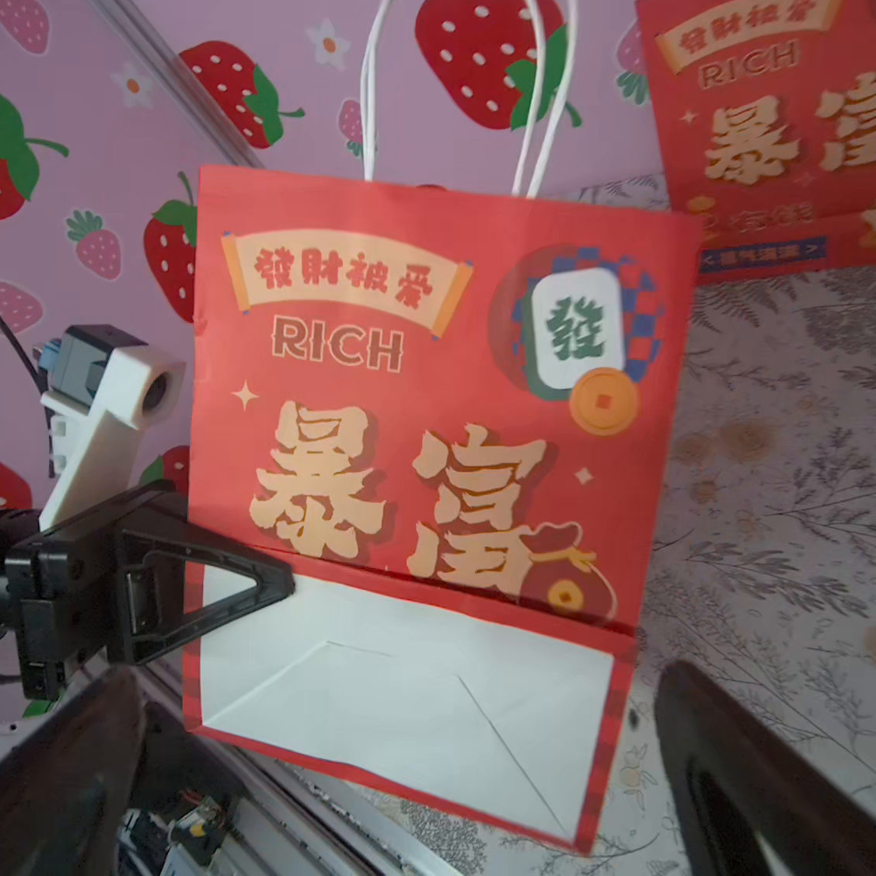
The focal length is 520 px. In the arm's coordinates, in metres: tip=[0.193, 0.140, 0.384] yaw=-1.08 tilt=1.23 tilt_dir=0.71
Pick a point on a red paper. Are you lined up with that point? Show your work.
Red paper: pixel (411, 440)
Going straight down, the gripper lands at: (699, 830)
Error right in the image ≈ -0.035 m
Error up in the image ≈ 0.112 m
Image right, in the arm's axes = (cos(yaw), sin(yaw)) = (cos(-1.08), sin(-1.08)) = (0.471, -0.882)
Image up, in the arm's axes = (-sin(yaw), cos(yaw)) = (0.882, 0.471)
Move = error right * image right + error up * image up = -0.035 * (0.471, -0.882) + 0.112 * (0.882, 0.471) = (0.082, 0.084) m
Goal = tip + move = (0.193, 0.140) + (0.082, 0.084) = (0.275, 0.224) m
Distance to move = sqrt(0.082^2 + 0.084^2) = 0.117 m
Lined up (within 0.02 m)? 0.117 >= 0.02, so no
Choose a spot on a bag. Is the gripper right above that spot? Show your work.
Bag: pixel (441, 343)
Going straight down, the gripper lands at: (699, 830)
Error right in the image ≈ -0.008 m
Error up in the image ≈ 0.134 m
Image right, in the arm's axes = (cos(yaw), sin(yaw)) = (cos(-1.08), sin(-1.08)) = (0.471, -0.882)
Image up, in the arm's axes = (-sin(yaw), cos(yaw)) = (0.882, 0.471)
Move = error right * image right + error up * image up = -0.008 * (0.471, -0.882) + 0.134 * (0.882, 0.471) = (0.114, 0.070) m
Goal = tip + move = (0.193, 0.140) + (0.114, 0.070) = (0.307, 0.210) m
Distance to move = sqrt(0.114^2 + 0.070^2) = 0.134 m
Lined up (within 0.02 m)? 0.134 >= 0.02, so no
